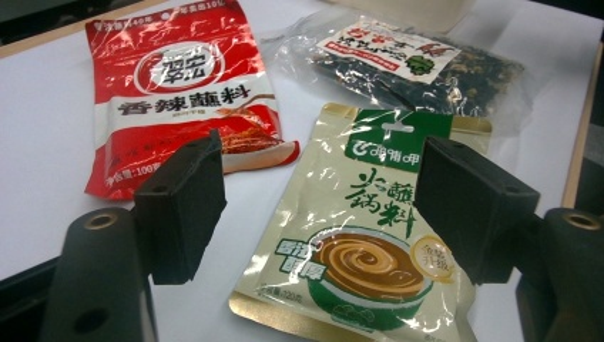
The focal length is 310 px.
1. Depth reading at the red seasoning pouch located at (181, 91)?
0.286 m
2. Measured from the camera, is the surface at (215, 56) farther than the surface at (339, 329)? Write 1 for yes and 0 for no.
1
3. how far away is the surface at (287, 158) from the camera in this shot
0.237 m
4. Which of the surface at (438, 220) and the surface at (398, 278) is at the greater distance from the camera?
the surface at (398, 278)
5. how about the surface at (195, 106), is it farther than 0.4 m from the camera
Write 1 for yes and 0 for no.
0
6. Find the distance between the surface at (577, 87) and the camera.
0.329 m
